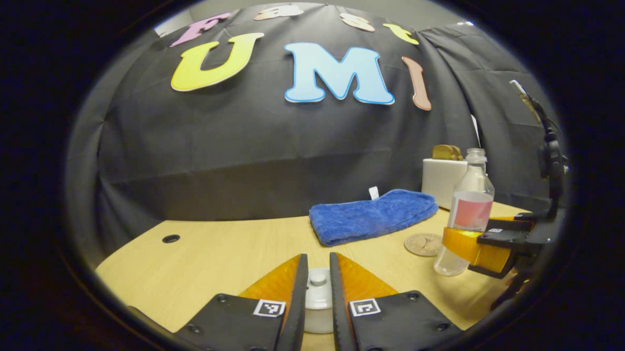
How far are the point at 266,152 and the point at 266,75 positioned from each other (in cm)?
29.7

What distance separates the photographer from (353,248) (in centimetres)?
30.2

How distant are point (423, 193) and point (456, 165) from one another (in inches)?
6.49

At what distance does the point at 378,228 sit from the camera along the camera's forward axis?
13.44 inches

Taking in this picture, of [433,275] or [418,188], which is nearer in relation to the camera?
[433,275]

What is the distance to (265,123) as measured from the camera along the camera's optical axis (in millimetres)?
462

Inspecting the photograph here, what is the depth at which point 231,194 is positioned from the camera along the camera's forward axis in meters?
0.46

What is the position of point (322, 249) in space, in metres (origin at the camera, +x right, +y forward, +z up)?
(0.019, 0.310, -0.169)

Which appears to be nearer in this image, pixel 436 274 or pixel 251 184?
pixel 436 274

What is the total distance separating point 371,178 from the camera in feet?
1.77

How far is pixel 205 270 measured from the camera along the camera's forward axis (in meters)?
0.21

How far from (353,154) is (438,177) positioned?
0.31 m

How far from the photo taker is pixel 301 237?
375mm

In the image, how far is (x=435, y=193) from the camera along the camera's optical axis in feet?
1.51

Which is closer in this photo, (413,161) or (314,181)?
(314,181)

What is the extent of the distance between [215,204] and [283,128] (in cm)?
33.5

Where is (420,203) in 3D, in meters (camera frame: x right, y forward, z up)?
(0.322, 0.427, -0.092)

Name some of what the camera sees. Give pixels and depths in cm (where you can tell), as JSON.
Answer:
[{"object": "teapot lid", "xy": [318, 286]}, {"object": "folded blue towel", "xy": [372, 215], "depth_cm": 39.8}, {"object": "round coaster", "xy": [423, 244], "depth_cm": 25.8}]
